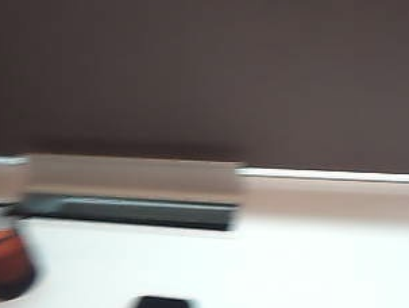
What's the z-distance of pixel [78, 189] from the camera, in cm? 102.9 centimetres.
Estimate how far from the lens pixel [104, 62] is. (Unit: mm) 917 millimetres.
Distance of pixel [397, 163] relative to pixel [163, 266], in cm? 37.3 centimetres.
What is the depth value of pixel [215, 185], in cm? 95.9 centimetres.
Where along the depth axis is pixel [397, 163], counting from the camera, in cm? 89.6 centimetres.
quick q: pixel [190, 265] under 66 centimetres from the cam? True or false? False.
